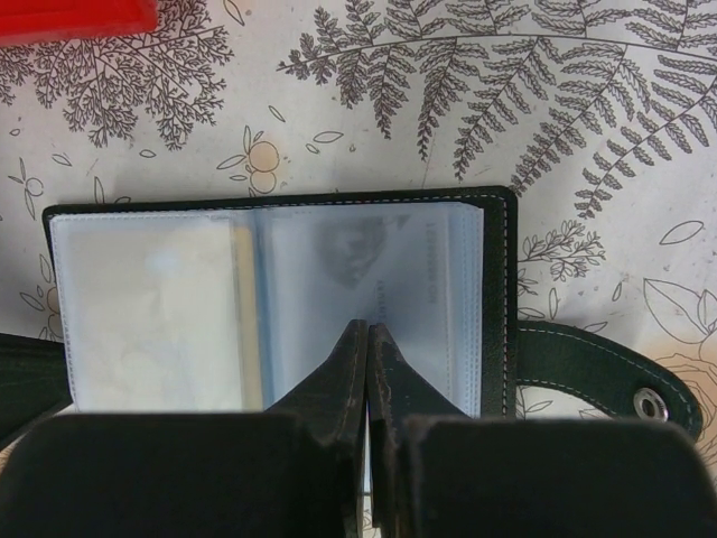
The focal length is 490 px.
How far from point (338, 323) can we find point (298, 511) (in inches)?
4.65

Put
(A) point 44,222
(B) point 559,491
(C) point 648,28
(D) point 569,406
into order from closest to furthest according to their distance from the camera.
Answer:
(B) point 559,491 → (C) point 648,28 → (D) point 569,406 → (A) point 44,222

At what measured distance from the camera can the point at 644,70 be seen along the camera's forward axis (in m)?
0.133

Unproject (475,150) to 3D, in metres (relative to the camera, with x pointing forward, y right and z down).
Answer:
(0.145, 0.035, -0.035)

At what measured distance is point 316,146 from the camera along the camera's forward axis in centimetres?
15.3

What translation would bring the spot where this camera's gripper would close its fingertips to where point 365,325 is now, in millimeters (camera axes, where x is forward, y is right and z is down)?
(-13, -1, -4)

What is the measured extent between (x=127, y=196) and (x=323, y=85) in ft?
0.254

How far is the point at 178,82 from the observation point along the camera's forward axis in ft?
0.516

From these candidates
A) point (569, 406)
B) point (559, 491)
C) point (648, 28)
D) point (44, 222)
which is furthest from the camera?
point (44, 222)

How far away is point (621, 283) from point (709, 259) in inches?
0.99

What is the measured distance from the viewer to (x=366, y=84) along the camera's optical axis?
0.482ft

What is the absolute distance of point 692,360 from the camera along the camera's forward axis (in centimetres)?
14.4

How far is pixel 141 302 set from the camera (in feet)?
0.516

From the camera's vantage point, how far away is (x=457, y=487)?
3.0 cm

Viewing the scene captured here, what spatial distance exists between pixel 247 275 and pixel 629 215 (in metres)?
0.117

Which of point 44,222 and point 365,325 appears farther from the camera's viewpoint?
point 44,222

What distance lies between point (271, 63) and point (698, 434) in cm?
17.4

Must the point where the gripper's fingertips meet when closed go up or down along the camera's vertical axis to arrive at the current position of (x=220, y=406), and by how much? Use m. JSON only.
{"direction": "down", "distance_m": 0.025}

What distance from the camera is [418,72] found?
0.144 m

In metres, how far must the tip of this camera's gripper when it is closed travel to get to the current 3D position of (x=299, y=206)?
0.045

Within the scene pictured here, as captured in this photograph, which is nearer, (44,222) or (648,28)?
(648,28)

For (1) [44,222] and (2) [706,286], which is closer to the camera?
(2) [706,286]

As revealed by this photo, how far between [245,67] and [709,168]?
0.141 metres

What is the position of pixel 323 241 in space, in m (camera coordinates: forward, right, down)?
(0.152, -0.011, -0.008)

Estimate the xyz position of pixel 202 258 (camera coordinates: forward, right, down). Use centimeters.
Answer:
(15.3, -4.9, -0.3)

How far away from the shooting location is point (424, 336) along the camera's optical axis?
0.151m

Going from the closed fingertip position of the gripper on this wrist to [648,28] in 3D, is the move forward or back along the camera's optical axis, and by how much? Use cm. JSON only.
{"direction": "back", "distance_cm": 1.8}
